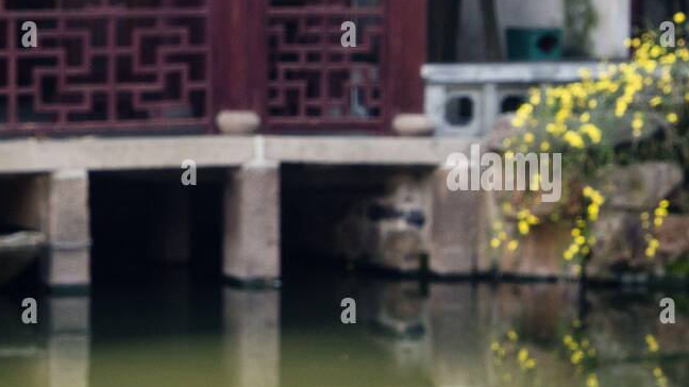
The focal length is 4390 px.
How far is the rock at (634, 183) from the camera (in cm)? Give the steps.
Edge pixels: (596, 188), (683, 178)
Real span ~ 38.5 cm
Span in pixels = sqrt((683 - 596)**2 + (188 - 178)**2) = 88 px
Distance = focal length * real span / span in pixels = 4390 * 38.5 / 88 = 1920.6 cm
